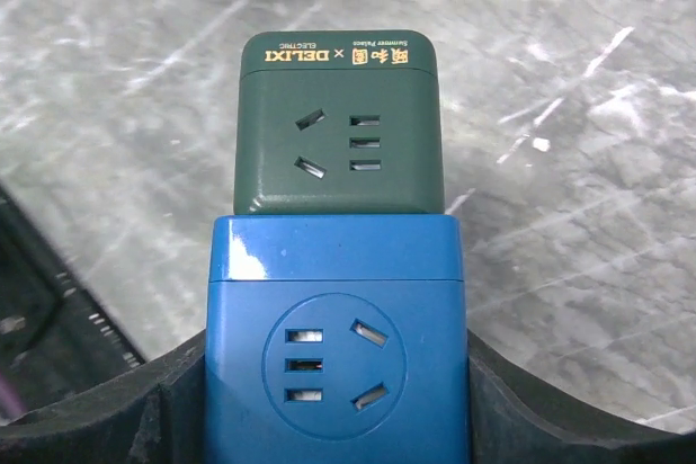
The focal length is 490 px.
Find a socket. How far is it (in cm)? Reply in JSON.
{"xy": [337, 122], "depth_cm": 12.6}
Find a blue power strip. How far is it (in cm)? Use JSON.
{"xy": [337, 362], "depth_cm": 10.6}
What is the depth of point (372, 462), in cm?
10.1
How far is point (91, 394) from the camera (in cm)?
8.7
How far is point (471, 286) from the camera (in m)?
0.249
